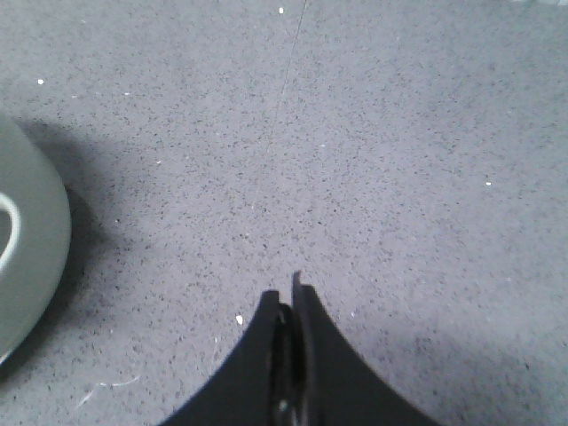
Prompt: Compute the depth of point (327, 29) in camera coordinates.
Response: 48.1 centimeters

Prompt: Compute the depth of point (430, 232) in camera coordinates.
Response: 35.4 centimeters

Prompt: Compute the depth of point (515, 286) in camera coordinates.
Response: 32.9 centimeters

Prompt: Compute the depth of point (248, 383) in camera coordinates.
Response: 7.2 centimeters

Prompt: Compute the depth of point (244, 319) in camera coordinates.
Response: 32.2 centimeters

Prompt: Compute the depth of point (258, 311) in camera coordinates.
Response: 9.9 centimeters

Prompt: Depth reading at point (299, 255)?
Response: 34.7 centimeters

